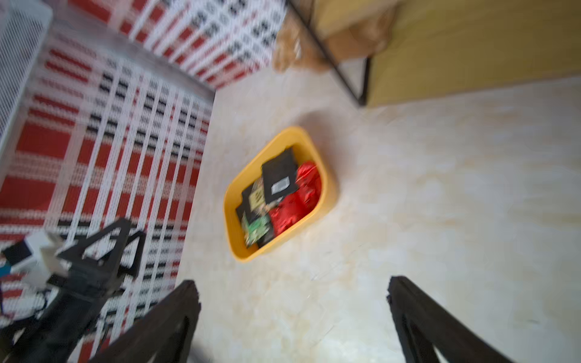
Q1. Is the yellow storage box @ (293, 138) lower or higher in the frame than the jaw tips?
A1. higher

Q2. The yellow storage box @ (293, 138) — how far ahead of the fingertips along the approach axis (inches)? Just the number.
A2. 12.0

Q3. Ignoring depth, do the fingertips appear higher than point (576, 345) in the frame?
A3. yes

